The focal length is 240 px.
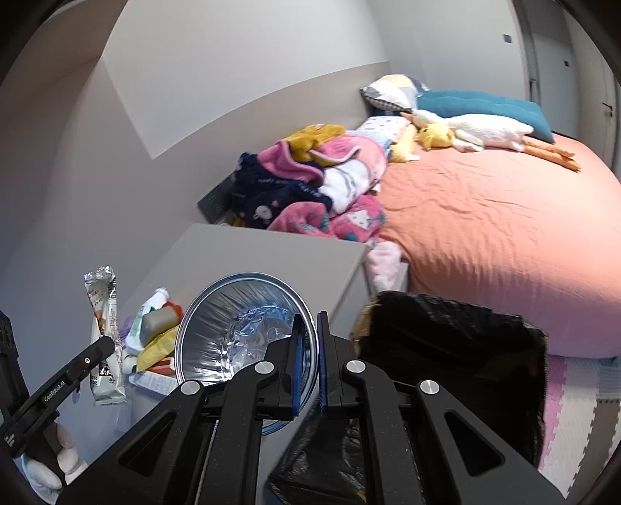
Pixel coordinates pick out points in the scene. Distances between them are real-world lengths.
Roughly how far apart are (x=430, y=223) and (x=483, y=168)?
1.697ft

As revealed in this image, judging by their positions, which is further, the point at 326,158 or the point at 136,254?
the point at 326,158

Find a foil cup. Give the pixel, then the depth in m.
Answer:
(232, 333), 0.138 m

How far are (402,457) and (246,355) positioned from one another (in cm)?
11.6

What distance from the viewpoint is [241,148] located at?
697mm

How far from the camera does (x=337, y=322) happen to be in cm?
30.9

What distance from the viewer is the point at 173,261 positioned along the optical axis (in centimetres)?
50.9

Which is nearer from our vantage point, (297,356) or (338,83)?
(297,356)

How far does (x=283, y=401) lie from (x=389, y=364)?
17.97 inches

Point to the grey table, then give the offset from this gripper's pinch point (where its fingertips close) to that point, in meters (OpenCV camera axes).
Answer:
(271,253), offset (-0.069, -0.052, 0.274)

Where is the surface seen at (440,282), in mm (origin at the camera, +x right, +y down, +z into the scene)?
(404, 65, 669)

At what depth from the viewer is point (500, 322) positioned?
0.892 ft

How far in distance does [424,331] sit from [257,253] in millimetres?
330

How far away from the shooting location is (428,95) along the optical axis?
1.29 metres

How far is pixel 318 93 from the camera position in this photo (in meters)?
0.96

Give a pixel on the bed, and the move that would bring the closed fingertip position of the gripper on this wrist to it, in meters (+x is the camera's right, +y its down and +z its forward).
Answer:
(484, 232), offset (0.566, -0.131, 0.495)

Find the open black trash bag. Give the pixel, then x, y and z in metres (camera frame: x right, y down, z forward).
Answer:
[457,349], at (0.263, 0.158, 0.351)

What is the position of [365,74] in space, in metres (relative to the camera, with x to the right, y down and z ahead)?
(0.411, -1.417, 1.352)

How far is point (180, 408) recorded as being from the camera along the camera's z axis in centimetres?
5.3

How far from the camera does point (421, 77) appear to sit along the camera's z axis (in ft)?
5.69

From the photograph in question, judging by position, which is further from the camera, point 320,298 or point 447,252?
point 447,252
